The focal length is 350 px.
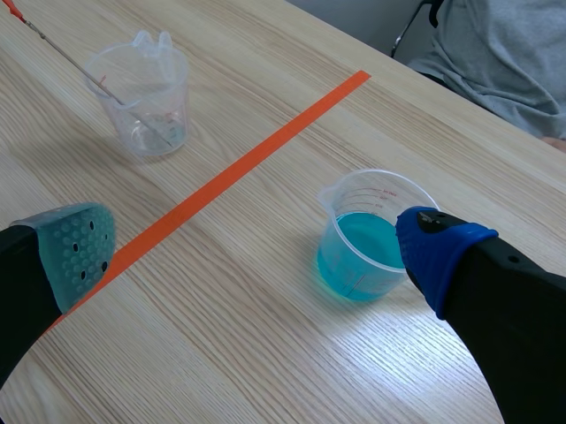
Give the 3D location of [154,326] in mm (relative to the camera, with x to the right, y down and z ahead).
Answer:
(-112, 97, 288)

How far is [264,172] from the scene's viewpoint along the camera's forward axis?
1.266ft

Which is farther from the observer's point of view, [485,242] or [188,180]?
[188,180]

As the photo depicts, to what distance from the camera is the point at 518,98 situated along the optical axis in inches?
26.25

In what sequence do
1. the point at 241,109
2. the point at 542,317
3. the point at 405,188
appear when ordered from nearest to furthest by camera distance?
the point at 542,317 < the point at 405,188 < the point at 241,109

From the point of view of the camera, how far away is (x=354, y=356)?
0.29 meters

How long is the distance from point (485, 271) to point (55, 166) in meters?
0.41

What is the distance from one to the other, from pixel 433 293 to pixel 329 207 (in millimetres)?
175

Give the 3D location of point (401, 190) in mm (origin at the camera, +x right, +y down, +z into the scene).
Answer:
(97, -17, 294)

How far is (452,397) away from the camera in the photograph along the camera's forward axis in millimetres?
284

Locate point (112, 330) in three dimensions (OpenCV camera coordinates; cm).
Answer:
(-14.4, 10.0, 28.2)

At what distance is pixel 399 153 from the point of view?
0.42 meters

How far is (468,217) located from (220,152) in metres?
0.29

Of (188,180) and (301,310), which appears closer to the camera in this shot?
(301,310)

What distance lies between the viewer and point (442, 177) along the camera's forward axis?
0.41 meters

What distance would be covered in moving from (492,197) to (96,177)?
1.448 feet

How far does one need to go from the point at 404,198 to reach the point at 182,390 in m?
0.24

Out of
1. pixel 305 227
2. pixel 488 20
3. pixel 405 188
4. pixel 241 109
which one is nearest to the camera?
pixel 405 188

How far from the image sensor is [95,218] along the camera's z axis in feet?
0.32

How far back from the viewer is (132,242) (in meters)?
0.32

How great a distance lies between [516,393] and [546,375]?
10 mm

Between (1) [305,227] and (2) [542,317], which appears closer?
(2) [542,317]

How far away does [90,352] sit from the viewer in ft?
0.89
